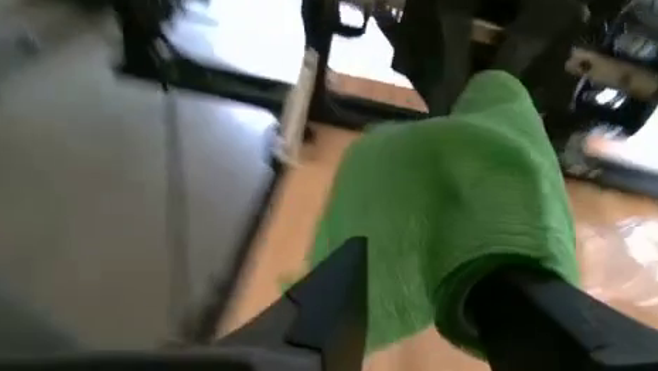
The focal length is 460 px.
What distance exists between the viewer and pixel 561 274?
0.08 meters

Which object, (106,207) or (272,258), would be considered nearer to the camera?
(272,258)

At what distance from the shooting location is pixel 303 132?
642 millimetres

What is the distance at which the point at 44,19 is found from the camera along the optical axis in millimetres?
2446

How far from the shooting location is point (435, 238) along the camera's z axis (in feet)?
0.31

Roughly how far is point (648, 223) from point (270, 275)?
0.53 meters

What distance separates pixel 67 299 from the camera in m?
1.25

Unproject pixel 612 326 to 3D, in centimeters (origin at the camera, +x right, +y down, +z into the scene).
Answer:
(4.0, 2.0, 6.1)

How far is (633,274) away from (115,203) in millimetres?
1457

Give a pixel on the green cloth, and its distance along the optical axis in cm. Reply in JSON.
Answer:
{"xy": [464, 190], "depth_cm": 9.1}

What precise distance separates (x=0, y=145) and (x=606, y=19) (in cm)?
191.9

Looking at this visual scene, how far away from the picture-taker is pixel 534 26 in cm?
16.1

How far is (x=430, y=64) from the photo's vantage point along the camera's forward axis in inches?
6.95

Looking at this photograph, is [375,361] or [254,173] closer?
[375,361]

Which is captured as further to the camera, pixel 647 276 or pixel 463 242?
pixel 647 276

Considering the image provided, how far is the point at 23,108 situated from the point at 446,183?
6.978 feet

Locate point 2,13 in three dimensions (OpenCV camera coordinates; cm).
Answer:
(-160.6, -85.3, 243.1)

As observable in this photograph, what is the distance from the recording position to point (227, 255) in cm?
45.5
